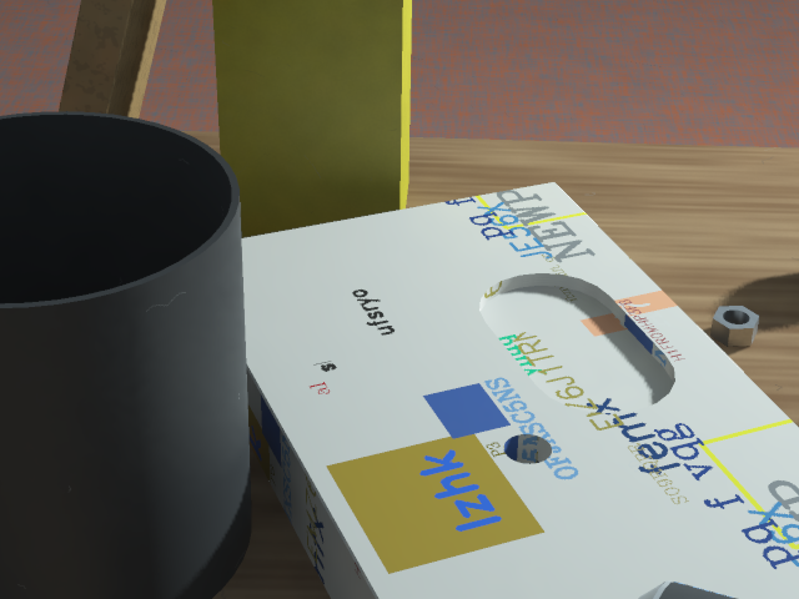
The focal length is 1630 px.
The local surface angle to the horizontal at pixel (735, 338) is 90°.
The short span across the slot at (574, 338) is 4.0 cm.
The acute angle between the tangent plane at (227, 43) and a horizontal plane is 90°.
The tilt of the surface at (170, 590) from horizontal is 89°.
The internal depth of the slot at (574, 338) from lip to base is 0.4 cm.
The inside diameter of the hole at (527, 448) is 1.2 cm.
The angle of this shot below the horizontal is 32°.
